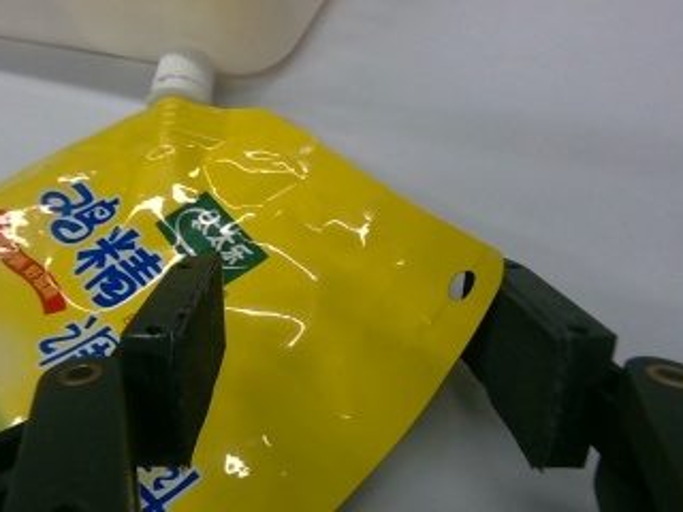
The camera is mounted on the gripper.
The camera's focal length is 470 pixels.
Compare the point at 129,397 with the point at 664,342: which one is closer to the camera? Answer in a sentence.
The point at 129,397 sits closer.
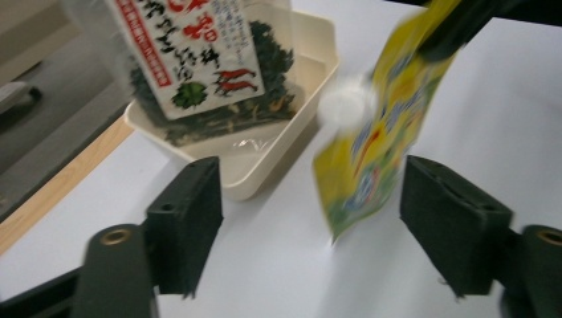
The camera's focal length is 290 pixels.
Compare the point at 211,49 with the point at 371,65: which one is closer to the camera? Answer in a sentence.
The point at 211,49 sits closer.
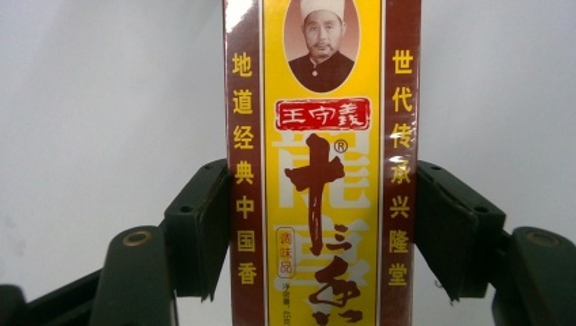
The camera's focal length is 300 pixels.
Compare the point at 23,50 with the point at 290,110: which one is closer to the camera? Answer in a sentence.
The point at 290,110 sits closer.
